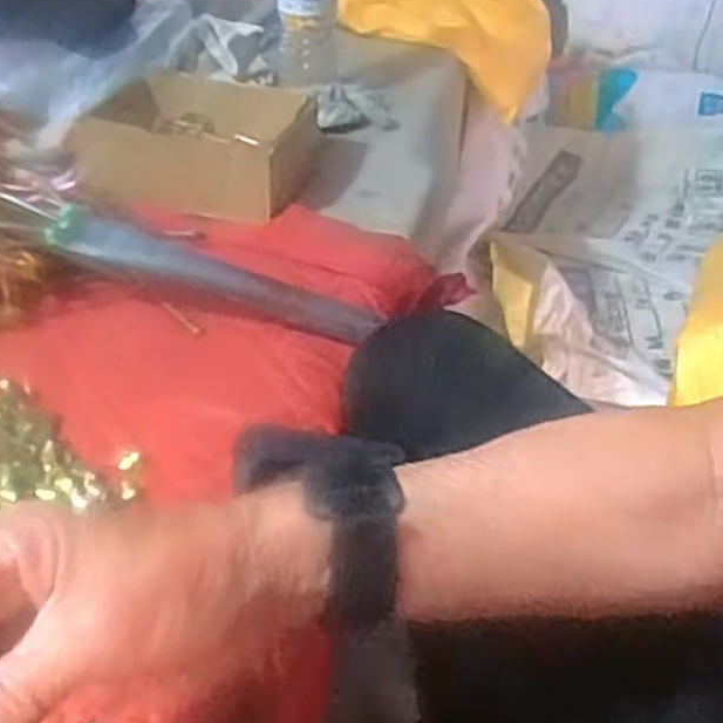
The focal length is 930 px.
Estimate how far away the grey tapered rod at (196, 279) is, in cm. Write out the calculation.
Edges: (45, 224), (367, 337)
Physical size ≈ 23.2 cm
Apparent size = √((367 − 45)² + (337 − 224)²) = 341 px
Distance = focal length × physical size / apparent size = 930 × 23.2 / 341 = 63.3 cm
